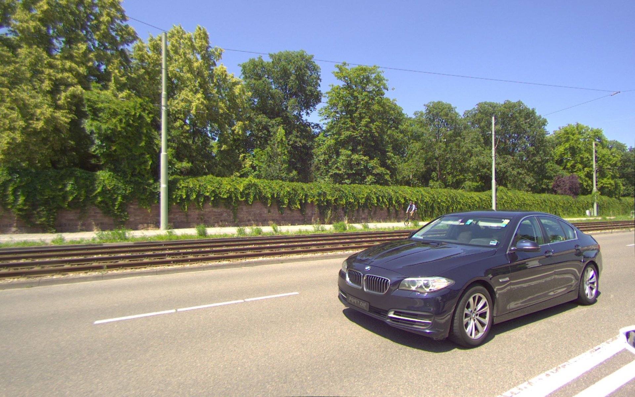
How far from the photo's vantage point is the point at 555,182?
46484mm

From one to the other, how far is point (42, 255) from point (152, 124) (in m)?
12.6

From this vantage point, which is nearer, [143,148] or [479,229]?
[479,229]

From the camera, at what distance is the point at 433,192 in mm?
30055

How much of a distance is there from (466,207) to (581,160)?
39551mm

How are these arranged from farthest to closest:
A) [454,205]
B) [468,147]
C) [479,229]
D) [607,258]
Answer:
[468,147] > [454,205] > [607,258] > [479,229]

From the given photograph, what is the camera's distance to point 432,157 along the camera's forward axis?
4449 centimetres

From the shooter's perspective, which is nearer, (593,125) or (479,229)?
(479,229)

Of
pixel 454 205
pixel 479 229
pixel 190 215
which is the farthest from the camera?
pixel 454 205

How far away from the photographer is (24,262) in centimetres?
842

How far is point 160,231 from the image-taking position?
1633cm

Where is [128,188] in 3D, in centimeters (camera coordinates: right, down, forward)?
(-1020, -63, 1736)

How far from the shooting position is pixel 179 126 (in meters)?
26.7

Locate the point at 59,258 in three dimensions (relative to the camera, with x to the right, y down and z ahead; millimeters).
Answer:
(-6987, 1499, 8747)

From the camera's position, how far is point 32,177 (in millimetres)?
15320

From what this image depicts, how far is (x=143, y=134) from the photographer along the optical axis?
59.7 feet

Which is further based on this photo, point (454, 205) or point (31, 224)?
point (454, 205)

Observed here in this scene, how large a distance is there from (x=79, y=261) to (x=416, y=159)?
42148 millimetres

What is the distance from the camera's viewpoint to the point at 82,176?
1642 centimetres

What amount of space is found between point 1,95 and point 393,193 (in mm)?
25080

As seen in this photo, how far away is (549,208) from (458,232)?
4476 cm

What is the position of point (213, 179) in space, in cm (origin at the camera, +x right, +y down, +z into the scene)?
(-651, -124, 1989)

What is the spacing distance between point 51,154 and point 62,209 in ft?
8.97
